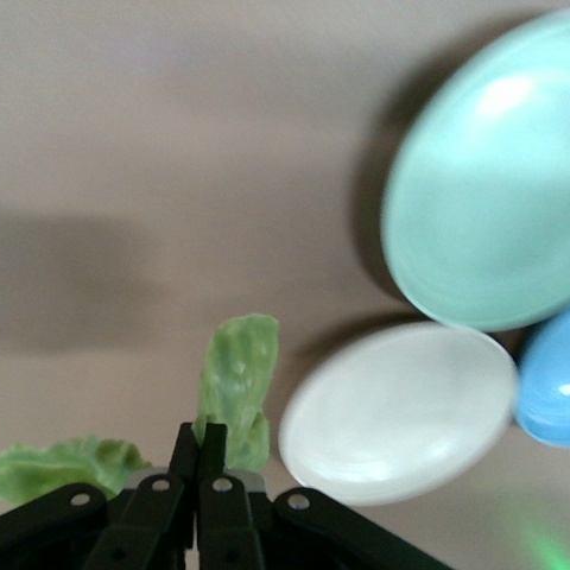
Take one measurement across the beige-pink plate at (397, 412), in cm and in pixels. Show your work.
True span ~ 19.5 cm
Edge pixels: (287, 469), (510, 357)
Span in pixels = sqrt((510 - 287)**2 + (469 - 357)**2) = 250 px
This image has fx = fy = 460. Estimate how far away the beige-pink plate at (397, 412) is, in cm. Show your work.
Distance from the camera = focal length * true span / span in pixels = 460 * 19.5 / 250 = 35.9 cm
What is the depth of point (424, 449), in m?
0.412
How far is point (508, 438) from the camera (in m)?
0.442
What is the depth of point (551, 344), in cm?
37.9
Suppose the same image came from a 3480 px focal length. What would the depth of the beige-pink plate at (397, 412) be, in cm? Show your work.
Distance from the camera = focal length * true span / span in pixels = 3480 * 19.5 / 250 = 271.4 cm
